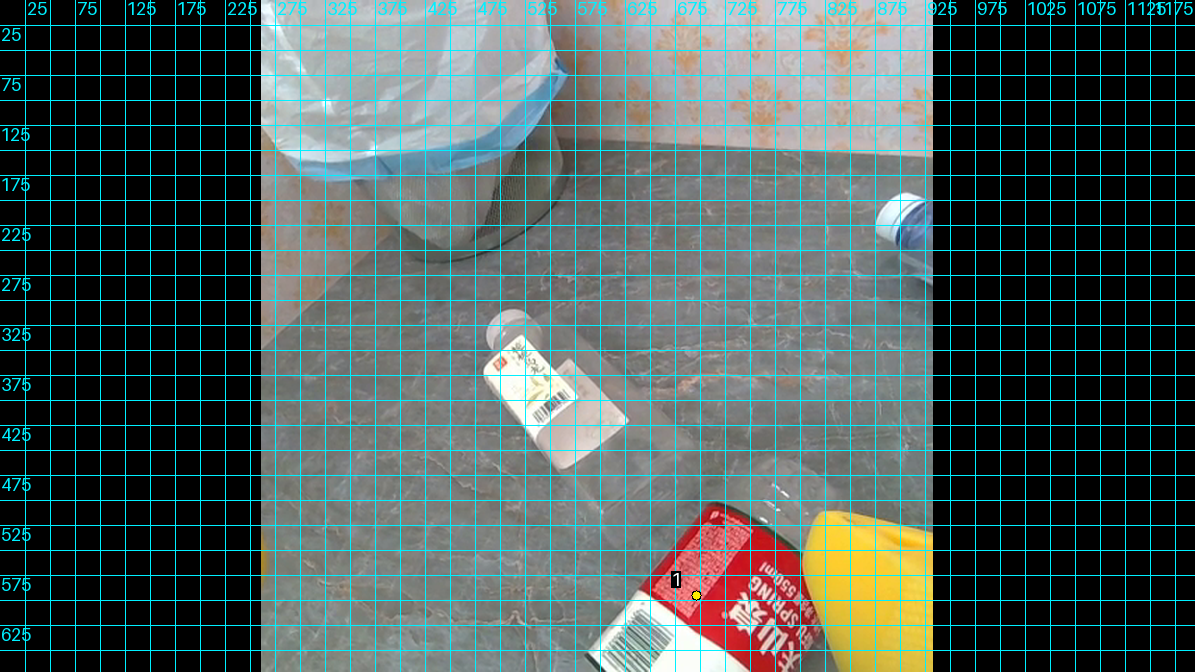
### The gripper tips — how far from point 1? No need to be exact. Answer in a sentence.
That's about 17 cm.

